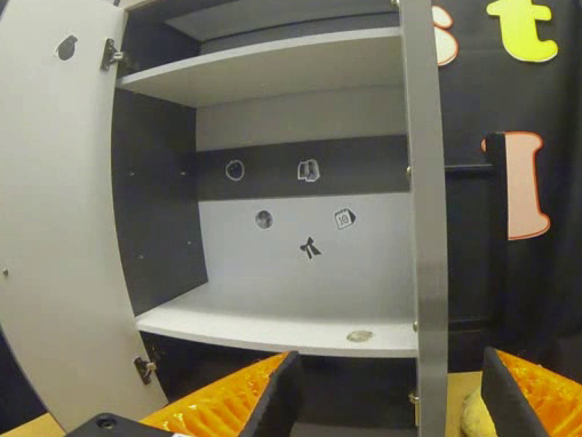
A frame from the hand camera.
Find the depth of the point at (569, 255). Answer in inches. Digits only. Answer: 29.8
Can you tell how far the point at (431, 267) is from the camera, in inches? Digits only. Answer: 6.3
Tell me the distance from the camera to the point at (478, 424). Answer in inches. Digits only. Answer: 20.2
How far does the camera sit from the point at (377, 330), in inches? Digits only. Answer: 21.3
